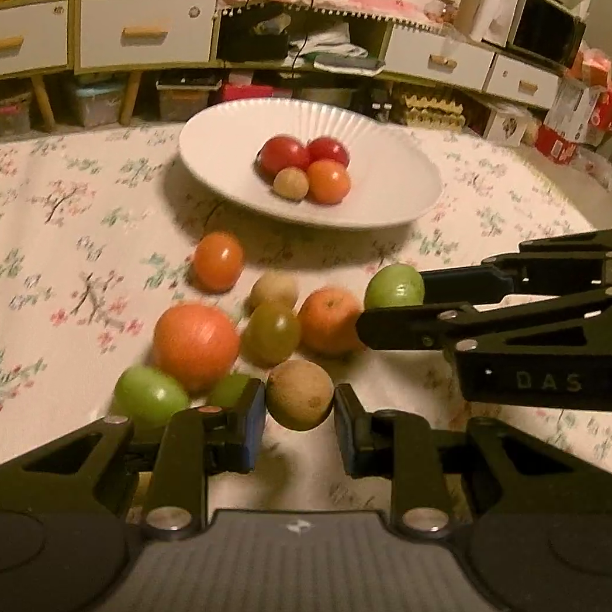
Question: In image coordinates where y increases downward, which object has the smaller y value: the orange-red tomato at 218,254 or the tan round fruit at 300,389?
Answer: The orange-red tomato

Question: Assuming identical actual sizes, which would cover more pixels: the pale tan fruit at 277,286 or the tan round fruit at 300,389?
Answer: The tan round fruit

